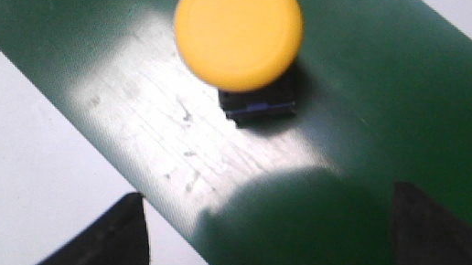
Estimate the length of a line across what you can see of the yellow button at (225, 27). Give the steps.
Physical size ~ 3.6 cm
Edge pixels: (175, 27), (302, 27)
Size in pixels = 302 - 175 = 127 px
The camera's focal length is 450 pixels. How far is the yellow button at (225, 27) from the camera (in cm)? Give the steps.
Depth = focal length * physical size / size in pixels = 450 * 3.6 / 127 = 12.8 cm
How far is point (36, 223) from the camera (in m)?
0.26
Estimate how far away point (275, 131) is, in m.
0.20
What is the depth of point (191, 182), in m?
0.20
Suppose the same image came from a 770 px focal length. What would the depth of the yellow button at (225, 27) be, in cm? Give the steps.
Depth = focal length * physical size / size in pixels = 770 * 3.6 / 127 = 21.8 cm
